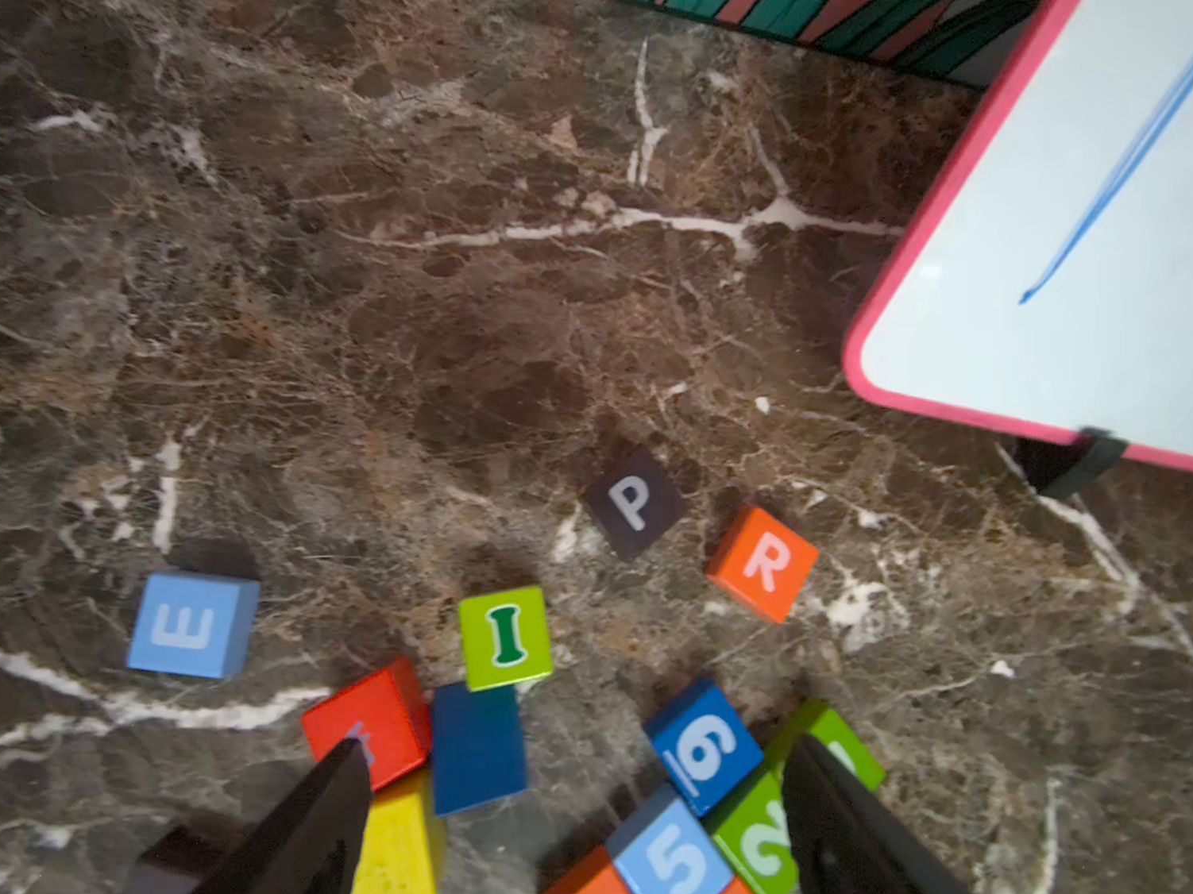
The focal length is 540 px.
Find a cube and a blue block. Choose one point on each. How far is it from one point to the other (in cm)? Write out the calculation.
Cube: pixel (705, 745), depth ≈ 18.4 cm
Blue block: pixel (191, 633), depth ≈ 17.7 cm
Gap in the image plane ≈ 17.6 cm
Depth gap = 18.4 − 17.7 = 0.7 cm
Straight-line distance = √(gap in the image plane² + depth gap²) = √(17.6² + 0.7²) = 17.6 cm
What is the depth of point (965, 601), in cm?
21.7
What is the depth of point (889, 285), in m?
0.173
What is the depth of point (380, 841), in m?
0.158
